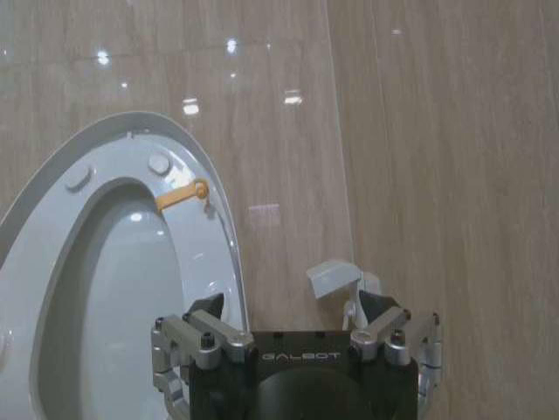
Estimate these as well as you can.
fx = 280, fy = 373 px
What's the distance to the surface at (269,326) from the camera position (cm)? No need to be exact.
80 cm from the camera.
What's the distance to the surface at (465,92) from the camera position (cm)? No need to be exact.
36 cm from the camera.
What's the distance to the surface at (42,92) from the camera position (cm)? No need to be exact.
74 cm from the camera.
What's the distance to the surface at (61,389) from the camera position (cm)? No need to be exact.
43 cm from the camera.
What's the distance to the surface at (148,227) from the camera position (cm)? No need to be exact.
50 cm from the camera.
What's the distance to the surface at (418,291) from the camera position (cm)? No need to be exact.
50 cm from the camera.
